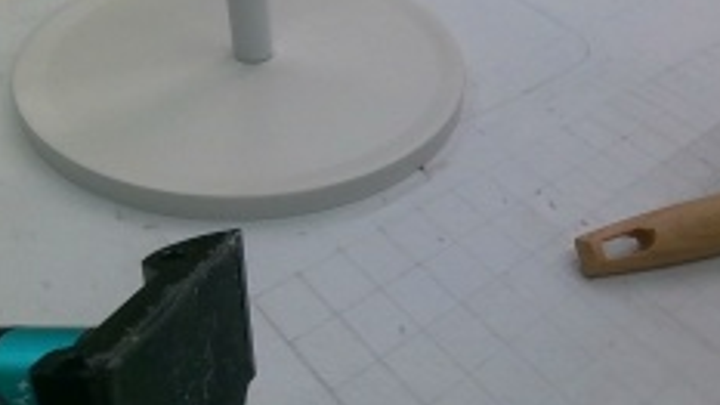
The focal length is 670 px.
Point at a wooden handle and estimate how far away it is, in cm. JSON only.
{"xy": [715, 227], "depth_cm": 27.3}
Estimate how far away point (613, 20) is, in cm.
42.2
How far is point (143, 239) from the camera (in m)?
0.250
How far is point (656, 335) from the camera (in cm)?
24.8
